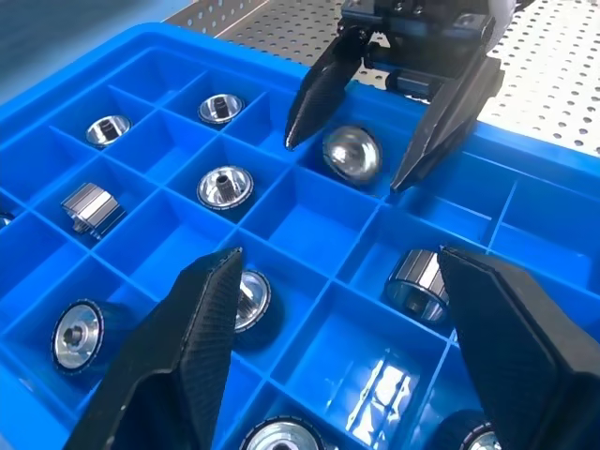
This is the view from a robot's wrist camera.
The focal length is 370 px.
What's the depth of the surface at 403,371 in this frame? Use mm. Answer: It's 174 mm away.
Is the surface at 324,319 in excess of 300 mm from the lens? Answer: No.
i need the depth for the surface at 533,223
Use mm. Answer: 205 mm.
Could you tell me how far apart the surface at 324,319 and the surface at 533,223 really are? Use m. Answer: Around 0.130 m.
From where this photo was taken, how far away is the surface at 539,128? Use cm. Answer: About 29.1 cm.
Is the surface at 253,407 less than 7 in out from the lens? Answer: Yes.
